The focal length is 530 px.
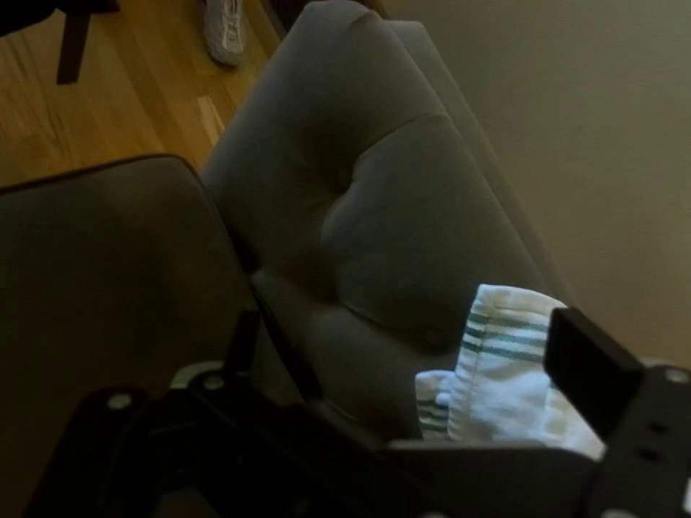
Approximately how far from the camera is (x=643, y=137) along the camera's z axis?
4.358ft

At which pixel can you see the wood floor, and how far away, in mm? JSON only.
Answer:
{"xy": [119, 78], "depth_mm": 1163}

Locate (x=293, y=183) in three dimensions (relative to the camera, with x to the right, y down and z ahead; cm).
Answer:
(-5.1, -7.4, 51.4)

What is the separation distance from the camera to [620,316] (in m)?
1.573

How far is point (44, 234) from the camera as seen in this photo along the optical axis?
48.5 centimetres

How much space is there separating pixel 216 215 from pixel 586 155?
116.6cm

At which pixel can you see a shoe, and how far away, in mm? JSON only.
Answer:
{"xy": [225, 33], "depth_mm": 1342}

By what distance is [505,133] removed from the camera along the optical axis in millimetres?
1570

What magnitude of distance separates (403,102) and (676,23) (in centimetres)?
106.0

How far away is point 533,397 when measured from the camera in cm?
39.9

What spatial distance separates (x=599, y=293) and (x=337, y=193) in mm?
1329

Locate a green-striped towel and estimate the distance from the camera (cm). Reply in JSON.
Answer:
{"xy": [499, 381], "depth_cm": 40.8}

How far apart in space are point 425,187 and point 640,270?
1.268 meters

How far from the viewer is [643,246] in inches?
56.82

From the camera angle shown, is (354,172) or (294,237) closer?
(354,172)

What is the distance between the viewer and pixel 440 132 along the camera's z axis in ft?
1.460

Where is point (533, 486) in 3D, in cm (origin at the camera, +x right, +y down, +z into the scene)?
(3.1, 3.7, 8.8)

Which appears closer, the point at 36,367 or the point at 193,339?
the point at 36,367

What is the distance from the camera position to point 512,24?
141.7 centimetres

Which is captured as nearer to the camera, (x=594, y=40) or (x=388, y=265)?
(x=388, y=265)
